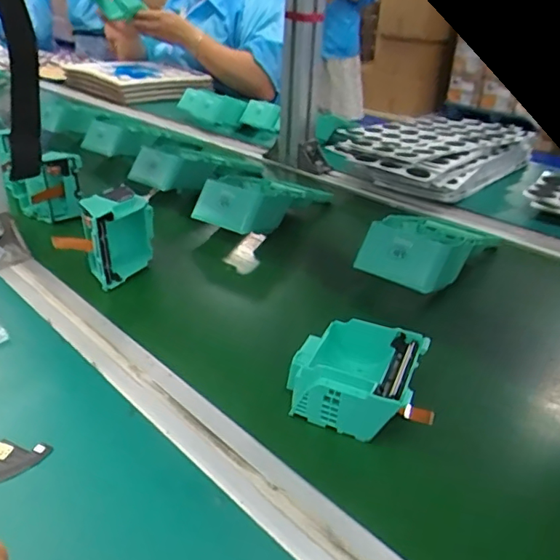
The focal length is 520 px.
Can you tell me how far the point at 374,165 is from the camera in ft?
2.206

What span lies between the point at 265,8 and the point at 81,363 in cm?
115.8

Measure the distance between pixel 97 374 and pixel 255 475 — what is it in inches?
5.49

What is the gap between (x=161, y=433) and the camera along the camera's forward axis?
318 millimetres

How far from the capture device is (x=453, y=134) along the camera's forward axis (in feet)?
2.542

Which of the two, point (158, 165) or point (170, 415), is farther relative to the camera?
point (158, 165)

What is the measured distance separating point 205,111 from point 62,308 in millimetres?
607

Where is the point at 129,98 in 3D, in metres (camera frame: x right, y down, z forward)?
(-0.338, -0.408, 1.171)

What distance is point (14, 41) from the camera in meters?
0.349

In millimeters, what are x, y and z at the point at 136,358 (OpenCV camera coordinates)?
(-105, 57, 380)

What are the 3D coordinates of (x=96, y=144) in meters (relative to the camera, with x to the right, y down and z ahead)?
(-0.279, -0.206, 0.790)

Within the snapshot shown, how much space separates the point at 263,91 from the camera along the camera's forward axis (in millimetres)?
1220

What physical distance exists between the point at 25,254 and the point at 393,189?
456 mm

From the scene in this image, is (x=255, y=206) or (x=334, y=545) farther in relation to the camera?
(x=255, y=206)

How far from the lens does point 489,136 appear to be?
78.6cm

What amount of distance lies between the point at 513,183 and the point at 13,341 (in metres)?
0.711

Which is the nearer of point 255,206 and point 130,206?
point 130,206

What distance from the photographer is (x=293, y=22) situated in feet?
2.434

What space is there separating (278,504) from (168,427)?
0.286 ft

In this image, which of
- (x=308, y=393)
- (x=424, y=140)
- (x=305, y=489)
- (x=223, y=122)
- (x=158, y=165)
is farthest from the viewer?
(x=223, y=122)

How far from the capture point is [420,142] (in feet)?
2.449

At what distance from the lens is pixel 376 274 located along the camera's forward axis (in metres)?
0.471

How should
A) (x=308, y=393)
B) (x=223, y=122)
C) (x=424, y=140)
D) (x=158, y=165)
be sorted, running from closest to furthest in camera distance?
(x=308, y=393) → (x=158, y=165) → (x=424, y=140) → (x=223, y=122)
